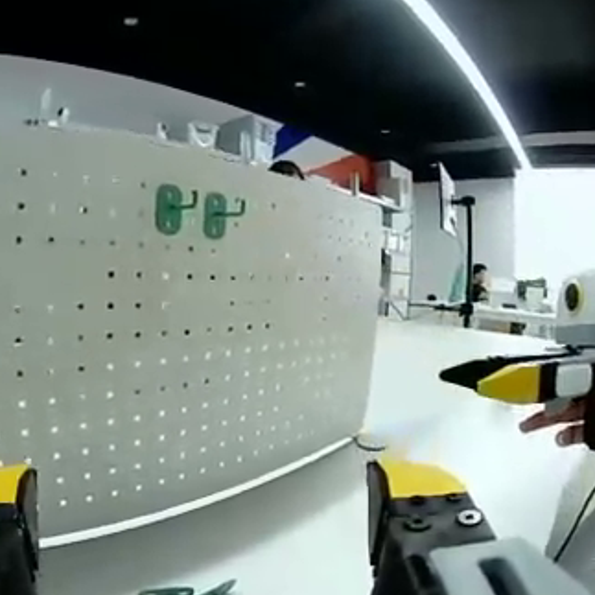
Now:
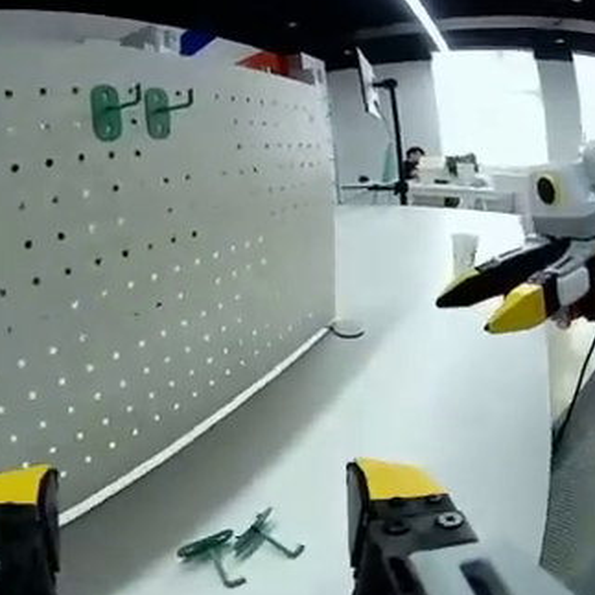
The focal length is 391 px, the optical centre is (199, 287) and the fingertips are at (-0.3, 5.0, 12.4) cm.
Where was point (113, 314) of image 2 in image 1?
[142, 382]
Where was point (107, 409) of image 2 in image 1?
[117, 461]
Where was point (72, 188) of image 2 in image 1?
[128, 269]
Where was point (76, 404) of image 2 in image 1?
[91, 448]
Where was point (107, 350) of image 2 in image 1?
[130, 411]
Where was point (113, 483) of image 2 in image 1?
[103, 526]
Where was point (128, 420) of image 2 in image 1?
[134, 476]
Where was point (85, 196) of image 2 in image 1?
[138, 277]
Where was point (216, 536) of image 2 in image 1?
[177, 590]
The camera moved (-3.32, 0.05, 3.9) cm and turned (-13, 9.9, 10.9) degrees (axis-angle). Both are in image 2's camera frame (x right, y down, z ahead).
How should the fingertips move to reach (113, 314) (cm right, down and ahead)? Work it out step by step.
Same point in image 1: (142, 382)
Lens distortion: small
Corrected for the turn = (142, 382) rotated by (13, -9.9, -10.9) degrees = (85, 309)
Shift in x = 85 - 113 = -28 px
Pixels from centre = 85 - 199 = -114 px
Depth = (focal length * move right - pixels from centre * move ahead) / shift = (391 * (-3.32) - (-114) * 3.9) / (-28) = (-1298.12 - (-444.6)) / (-28) = -853.52 / (-28) = 30.5 cm
Right of the camera = (x - centre x) * depth / focal length = (113 - 199) * 30.5 / 391 = -6.7 cm
Down from the camera = (y - centre y) * depth / focal length = (314 - 287) * 30.5 / 391 = 2.1 cm
Offset = (right, down, depth) - fingertips = (-6.7, 2.1, 30.5) - (-0.3, 5.0, 12.4) = (-6.4, -2.9, 18.1) cm
Between the fingers? no
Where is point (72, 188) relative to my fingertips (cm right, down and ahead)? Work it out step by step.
Same point in image 1: (128, 269)
Lens distortion: too large to triangulate
Estimated depth ~ 25.8 cm
Right of the camera ~ -8.9 cm
Down from the camera ~ -6.9 cm
Offset = (right, down, depth) - fingertips = (-8.9, -6.9, 25.8) - (-0.3, 5.0, 12.4) = (-8.6, -11.9, 13.4) cm
Between the fingers? no
